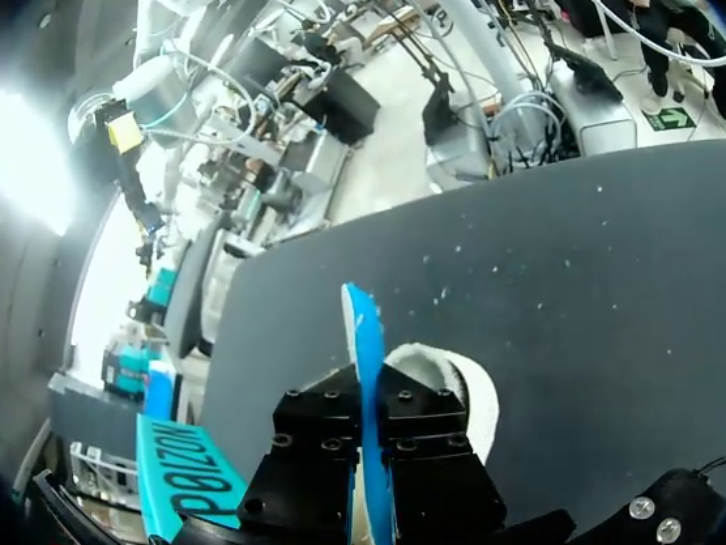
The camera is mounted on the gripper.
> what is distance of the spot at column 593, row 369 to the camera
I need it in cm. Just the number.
11.0
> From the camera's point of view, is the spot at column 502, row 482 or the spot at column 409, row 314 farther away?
spot at column 409, row 314
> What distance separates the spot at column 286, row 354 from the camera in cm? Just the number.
32.9
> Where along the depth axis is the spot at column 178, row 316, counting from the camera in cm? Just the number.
120.2
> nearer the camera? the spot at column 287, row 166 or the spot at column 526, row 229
spot at column 526, row 229
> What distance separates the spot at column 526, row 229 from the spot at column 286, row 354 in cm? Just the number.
29.7
